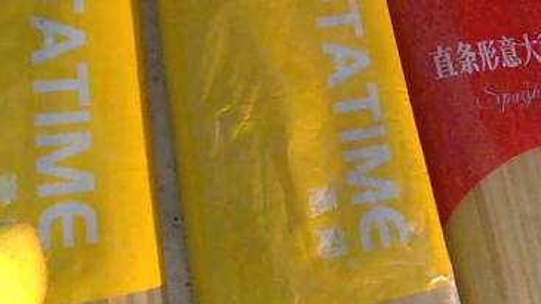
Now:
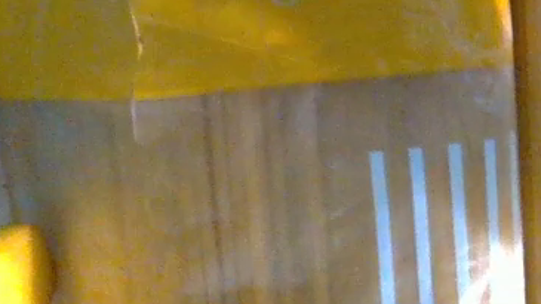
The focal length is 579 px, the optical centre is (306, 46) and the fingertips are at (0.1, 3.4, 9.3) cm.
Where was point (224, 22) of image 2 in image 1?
[330, 281]
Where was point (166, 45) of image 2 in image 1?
[307, 295]
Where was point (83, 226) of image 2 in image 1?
out of view
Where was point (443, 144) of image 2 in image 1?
out of view
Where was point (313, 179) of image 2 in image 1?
out of view
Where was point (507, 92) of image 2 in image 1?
[456, 296]
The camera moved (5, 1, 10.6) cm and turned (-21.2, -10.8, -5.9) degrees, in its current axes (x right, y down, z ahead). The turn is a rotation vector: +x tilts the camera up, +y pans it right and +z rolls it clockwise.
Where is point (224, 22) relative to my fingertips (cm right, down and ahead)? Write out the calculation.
In image 1: (330, 281)
Lens distortion: small
Without the rotation = (330, 281) rotated by (21.2, 10.8, 5.9) degrees = (424, 64)
Disparity in x = 424 − 224 = 200 px
Pixels from centre = 424 − 306 = 118 px
Depth = (focal length × move right − pixels from centre × move ahead) ÷ disparity = (579 × 5 − 118 × 10.6) ÷ 200 = (2895 − 1250.8) ÷ 200 = 1644.2 ÷ 200 = 8.2 cm
Right of the camera = (x − centre x) × depth ÷ focal length = (224 − 306) × 8.2 ÷ 579 = -1.2 cm
Down from the camera = (y − centre y) × depth ÷ focal length = (22 − 46) × 8.2 ÷ 579 = -0.3 cm
Offset = (right, down, depth) − fingertips = (-1.2, -0.3, 8.2) − (0.1, 3.4, 9.3) = (-1.3, -3.7, -1.1) cm
If I closed now, would that point be between the fingertips? no
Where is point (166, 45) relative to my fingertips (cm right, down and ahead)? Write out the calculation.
In image 1: (307, 295)
Lens distortion: small
Without the rotation = (307, 295) rotated by (21.2, 10.8, 5.9) degrees = (400, 73)
Disparity in x = 400 − 166 = 234 px
Pixels from centre = 400 − 306 = 94 px
Depth = (focal length × move right − pixels from centre × move ahead) ÷ disparity = (579 × 5 − 94 × 10.6) ÷ 234 = (2895 − 996.4) ÷ 234 = 1898.6 ÷ 234 = 8.1 cm
Right of the camera = (x − centre x) × depth ÷ focal length = (166 − 306) × 8.1 ÷ 579 = -2.0 cm
Down from the camera = (y − centre y) × depth ÷ focal length = (45 − 46) × 8.1 ÷ 579 = 0.0 cm
Offset = (right, down, depth) − fingertips = (-2.0, 0.0, 8.1) − (0.1, 3.4, 9.3) = (-2.1, -3.4, -1.2) cm
If I closed now, would that point be between the fingertips? no
